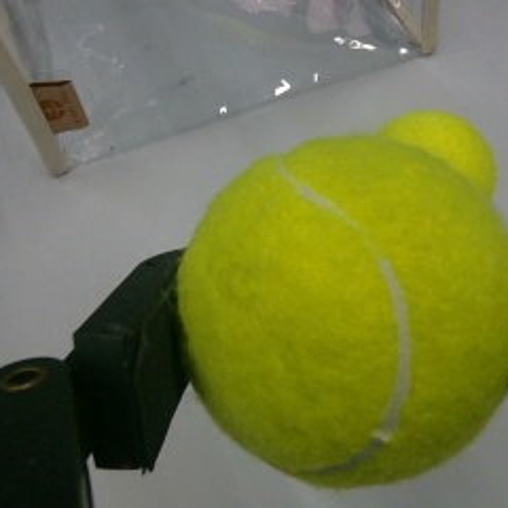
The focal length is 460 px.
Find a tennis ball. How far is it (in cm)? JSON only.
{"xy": [352, 282], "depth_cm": 6.7}
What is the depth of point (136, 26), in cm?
30.0
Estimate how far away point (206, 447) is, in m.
0.205
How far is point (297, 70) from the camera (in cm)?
29.5
